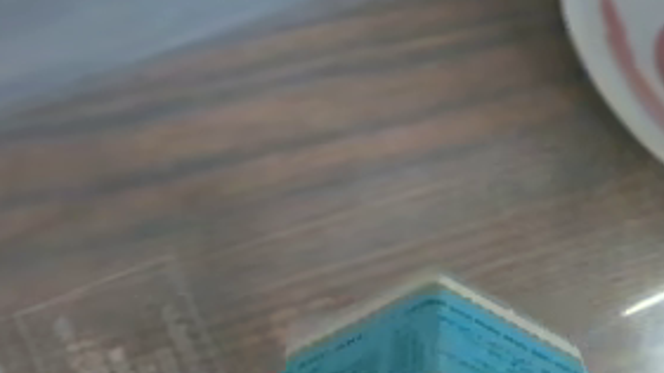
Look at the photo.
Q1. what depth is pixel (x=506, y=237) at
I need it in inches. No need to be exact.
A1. 6

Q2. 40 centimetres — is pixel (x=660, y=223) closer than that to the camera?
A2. Yes.

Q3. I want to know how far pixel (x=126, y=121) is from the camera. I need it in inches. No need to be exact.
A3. 6

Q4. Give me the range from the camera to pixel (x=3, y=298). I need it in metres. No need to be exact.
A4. 0.15

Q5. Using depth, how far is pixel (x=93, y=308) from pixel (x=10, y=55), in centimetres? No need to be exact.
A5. 5

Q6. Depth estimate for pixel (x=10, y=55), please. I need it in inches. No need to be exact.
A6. 6

